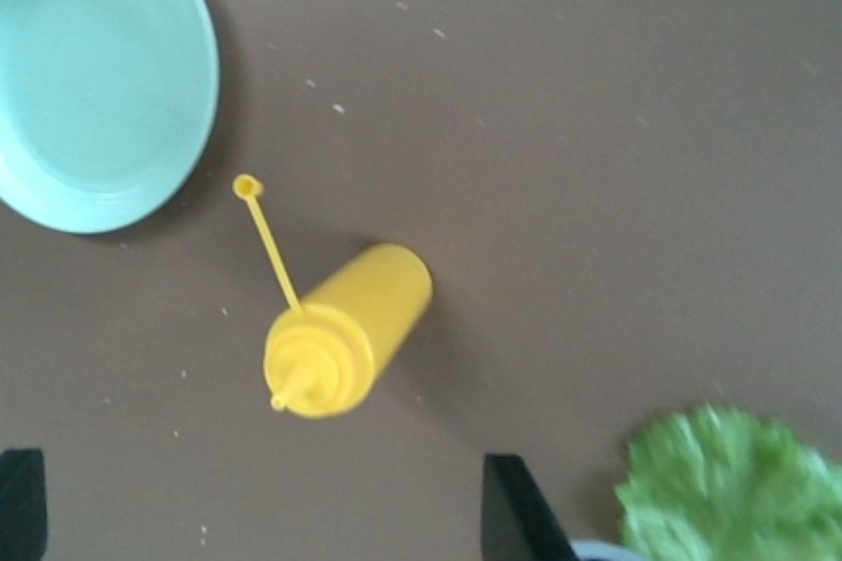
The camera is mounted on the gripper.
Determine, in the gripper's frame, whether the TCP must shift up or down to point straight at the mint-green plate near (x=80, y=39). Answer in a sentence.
The gripper should go up.
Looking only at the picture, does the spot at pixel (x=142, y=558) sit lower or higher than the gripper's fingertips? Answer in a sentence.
In the picture, the spot at pixel (x=142, y=558) appears lower than the gripper's fingertips.
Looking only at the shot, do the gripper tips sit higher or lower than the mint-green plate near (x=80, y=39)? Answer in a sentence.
In the shot, the gripper tips appear lower than the mint-green plate near (x=80, y=39).
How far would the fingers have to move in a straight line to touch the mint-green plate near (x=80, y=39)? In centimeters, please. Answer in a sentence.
It's 38.3 cm.
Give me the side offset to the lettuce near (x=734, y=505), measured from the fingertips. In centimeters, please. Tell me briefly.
About 22.6 cm right.
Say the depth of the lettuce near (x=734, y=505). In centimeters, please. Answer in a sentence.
The lettuce near (x=734, y=505) sits about 38.3 cm away.
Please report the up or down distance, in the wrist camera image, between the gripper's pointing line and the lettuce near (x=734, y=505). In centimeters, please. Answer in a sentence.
Jog 12.3 cm down.
